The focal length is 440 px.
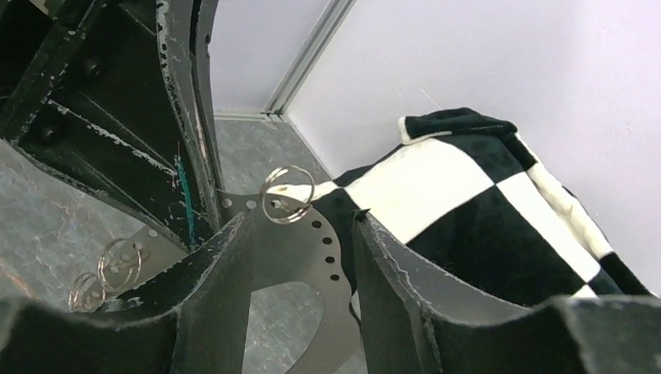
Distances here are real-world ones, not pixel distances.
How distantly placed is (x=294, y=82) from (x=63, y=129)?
80.9cm

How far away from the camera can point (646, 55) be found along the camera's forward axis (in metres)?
0.57

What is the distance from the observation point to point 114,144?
152 mm

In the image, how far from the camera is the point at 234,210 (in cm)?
17.4

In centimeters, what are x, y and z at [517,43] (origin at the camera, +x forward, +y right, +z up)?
(66.0, 27.6, 21.3)

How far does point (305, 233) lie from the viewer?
181 millimetres

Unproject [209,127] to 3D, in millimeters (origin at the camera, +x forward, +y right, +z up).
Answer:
(166, -46, 23)

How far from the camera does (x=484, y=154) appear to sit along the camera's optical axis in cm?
60.5

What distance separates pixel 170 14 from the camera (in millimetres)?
127

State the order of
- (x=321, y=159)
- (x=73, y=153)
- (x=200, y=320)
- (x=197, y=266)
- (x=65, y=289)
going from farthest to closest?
(x=321, y=159)
(x=65, y=289)
(x=73, y=153)
(x=197, y=266)
(x=200, y=320)

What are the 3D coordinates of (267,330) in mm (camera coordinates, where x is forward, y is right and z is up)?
(538, -76, -173)

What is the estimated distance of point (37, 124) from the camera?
0.14m

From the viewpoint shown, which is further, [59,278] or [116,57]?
[59,278]

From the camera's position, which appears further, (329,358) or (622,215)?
(622,215)

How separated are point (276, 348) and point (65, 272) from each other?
0.25m

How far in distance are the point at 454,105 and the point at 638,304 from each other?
73.2 centimetres

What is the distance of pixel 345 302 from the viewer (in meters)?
0.20

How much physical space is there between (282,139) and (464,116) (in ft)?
1.18

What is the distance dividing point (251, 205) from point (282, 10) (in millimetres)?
693

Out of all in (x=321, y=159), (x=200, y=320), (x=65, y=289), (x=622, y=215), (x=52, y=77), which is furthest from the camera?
(x=321, y=159)

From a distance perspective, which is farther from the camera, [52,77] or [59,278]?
[59,278]

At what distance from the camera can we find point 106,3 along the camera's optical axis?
12.4 centimetres

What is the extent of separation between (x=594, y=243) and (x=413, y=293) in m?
0.59
